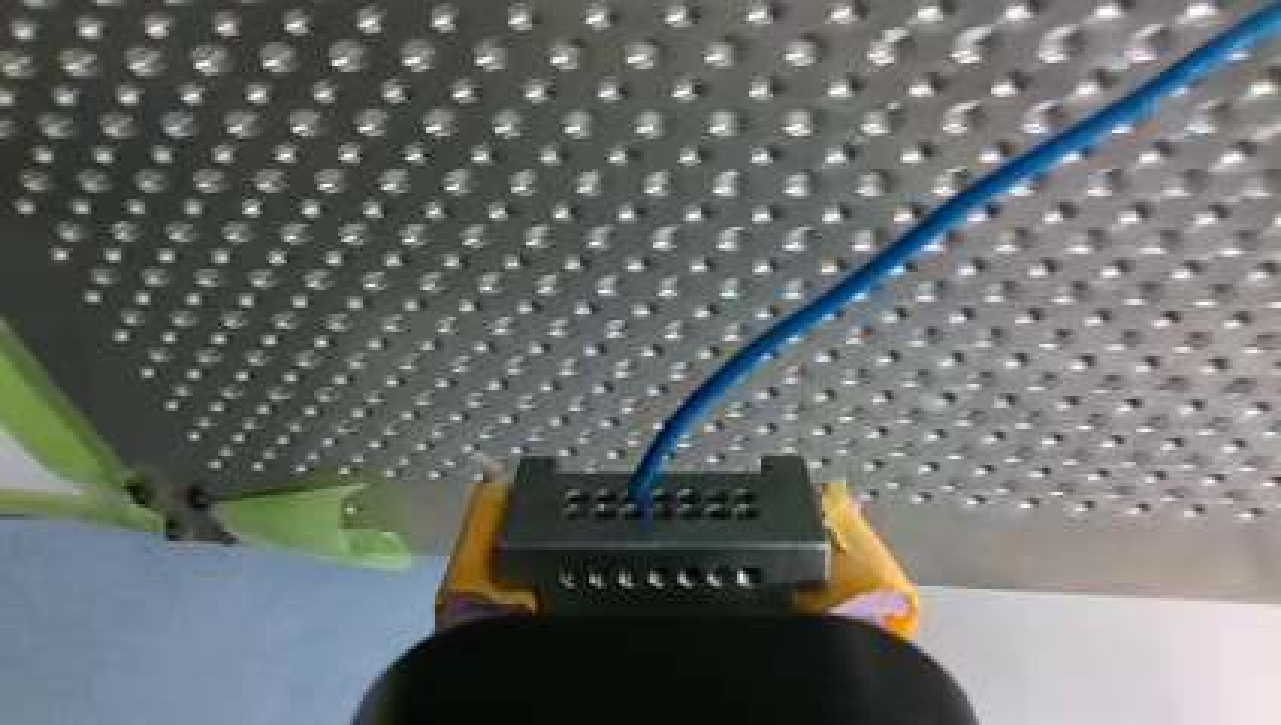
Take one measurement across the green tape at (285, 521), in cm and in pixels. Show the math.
Actual size ≈ 3.2 cm
Edge pixels: (308, 552), (319, 489)
Apparent size = √((319 - 308)² + (552 - 489)²) = 64 px
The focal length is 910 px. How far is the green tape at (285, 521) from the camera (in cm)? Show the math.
Depth = focal length × actual size / apparent size = 910 × 3.2 / 64 = 45.5 cm
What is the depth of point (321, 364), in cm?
35.5
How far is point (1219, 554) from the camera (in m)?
0.37
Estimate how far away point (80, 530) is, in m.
0.50
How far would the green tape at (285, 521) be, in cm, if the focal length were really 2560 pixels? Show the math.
Depth = focal length × actual size / apparent size = 2560 × 3.2 / 64 = 128.0 cm
